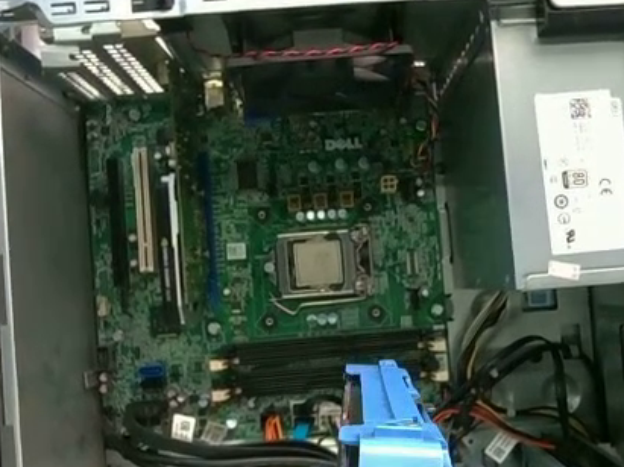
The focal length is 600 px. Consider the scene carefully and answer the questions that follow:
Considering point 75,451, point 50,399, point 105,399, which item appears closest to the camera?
point 50,399

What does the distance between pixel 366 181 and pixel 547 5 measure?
0.582 feet

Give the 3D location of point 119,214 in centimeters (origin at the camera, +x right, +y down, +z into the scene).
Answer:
(-13.3, -1.3, 42.6)

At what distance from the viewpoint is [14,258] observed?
0.33m

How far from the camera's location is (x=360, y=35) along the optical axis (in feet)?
0.97

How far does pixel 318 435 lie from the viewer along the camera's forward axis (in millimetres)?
390

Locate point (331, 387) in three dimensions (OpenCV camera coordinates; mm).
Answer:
(14, 106, 409)

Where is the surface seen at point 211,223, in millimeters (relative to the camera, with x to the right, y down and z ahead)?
(-69, -7, 423)

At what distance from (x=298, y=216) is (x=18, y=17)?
19.8 centimetres

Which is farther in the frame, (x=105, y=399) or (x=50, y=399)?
(x=105, y=399)

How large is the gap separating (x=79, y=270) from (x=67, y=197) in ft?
0.16

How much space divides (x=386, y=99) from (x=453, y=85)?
4.9cm

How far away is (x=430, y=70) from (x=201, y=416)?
0.28 meters

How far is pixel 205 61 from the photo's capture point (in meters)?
0.37

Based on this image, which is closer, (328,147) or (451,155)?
(451,155)

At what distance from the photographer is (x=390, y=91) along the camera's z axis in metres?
0.34

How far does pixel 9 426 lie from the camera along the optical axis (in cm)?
27.0

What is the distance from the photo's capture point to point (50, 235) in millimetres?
376

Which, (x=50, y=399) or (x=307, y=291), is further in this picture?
(x=307, y=291)

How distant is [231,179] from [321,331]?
12.4 centimetres

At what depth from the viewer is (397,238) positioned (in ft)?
1.38

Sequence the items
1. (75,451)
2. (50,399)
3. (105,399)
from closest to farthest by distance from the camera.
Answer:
(50,399), (75,451), (105,399)

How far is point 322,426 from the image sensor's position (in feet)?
1.28
